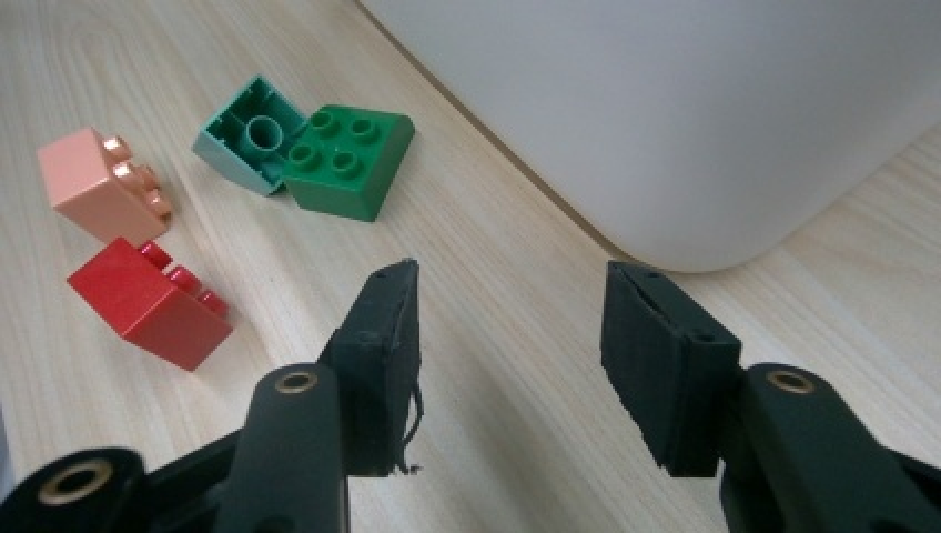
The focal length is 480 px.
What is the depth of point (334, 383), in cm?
6.6
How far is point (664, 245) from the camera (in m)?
0.14
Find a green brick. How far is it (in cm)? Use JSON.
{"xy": [347, 152], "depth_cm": 16.7}
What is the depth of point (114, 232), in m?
0.17
